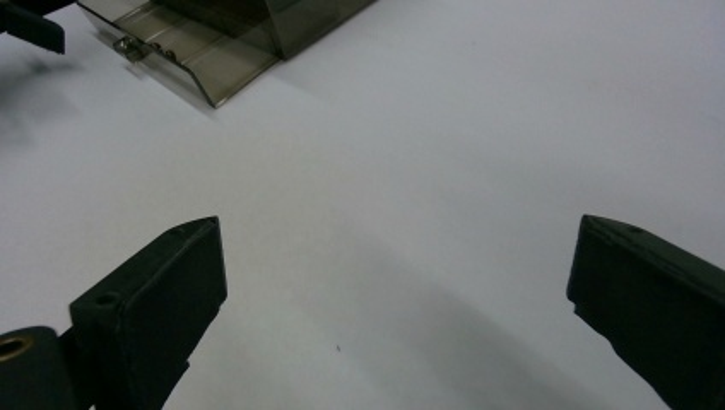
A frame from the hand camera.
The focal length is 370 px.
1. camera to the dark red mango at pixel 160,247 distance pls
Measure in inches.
No dark red mango visible
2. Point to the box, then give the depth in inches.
231,35, 12.4 inches
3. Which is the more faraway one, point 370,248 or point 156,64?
Point 156,64
